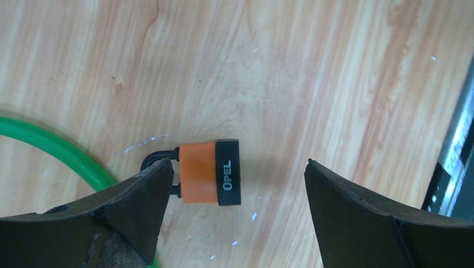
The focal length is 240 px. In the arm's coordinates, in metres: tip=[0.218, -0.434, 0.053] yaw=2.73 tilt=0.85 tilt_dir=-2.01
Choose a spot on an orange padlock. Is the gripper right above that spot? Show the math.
Orange padlock: at (208, 159)
Where the gripper would land: (238, 161)
Offset right in the picture ≈ -0.020 m
Offset up in the picture ≈ 0.001 m
Picture right, in the arm's axes = (cos(yaw), sin(yaw)) = (cos(2.73), sin(2.73)) = (-0.916, 0.400)
Picture up, in the arm's axes = (-sin(yaw), cos(yaw)) = (-0.400, -0.916)
Move = offset right × picture right + offset up × picture up = -0.020 × (-0.916, 0.400) + 0.001 × (-0.400, -0.916) = (0.018, -0.009) m
New position = tip + move = (0.218, -0.434) + (0.018, -0.009) = (0.236, -0.443) m
Distance to move = √(0.018² + (-0.009)²) = 0.02012 m
Lined up (within 0.02 m)? 0.02012 ≥ 0.02, so no
